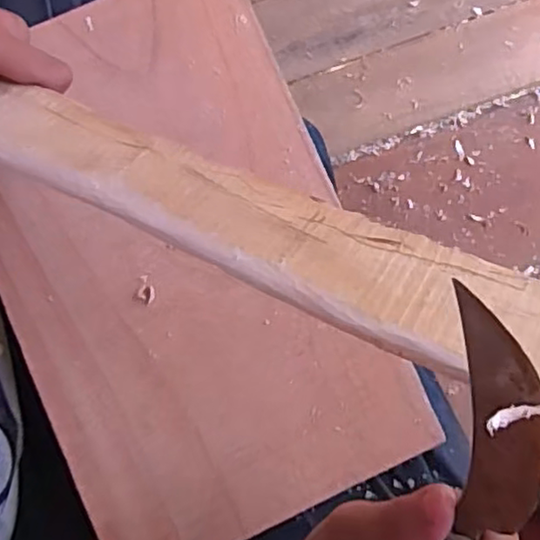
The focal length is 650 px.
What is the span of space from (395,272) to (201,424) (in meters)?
0.218

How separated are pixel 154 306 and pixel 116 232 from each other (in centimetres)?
4.9

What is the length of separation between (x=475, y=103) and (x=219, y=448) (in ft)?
1.335

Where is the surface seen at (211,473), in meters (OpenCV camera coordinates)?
(-0.032, 0.112, 0.407)

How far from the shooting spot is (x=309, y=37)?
0.623 meters

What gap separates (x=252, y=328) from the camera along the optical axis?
0.404 metres

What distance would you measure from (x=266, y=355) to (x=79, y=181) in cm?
17.1

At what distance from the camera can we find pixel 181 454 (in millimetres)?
407

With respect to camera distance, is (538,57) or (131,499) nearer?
(131,499)

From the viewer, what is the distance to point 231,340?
405mm

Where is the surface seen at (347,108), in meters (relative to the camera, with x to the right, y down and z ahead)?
(0.077, -0.161, 0.622)

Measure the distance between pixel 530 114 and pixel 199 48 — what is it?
372 mm

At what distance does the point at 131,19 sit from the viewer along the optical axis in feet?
1.297

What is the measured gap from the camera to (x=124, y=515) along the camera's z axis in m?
0.406

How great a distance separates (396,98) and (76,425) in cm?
40.4

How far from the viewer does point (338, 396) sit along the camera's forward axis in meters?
0.402

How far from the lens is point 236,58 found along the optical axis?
39.3 centimetres

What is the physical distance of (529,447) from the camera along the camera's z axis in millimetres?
202

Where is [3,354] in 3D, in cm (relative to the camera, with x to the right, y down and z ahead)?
(-16.6, 4.9, 44.4)
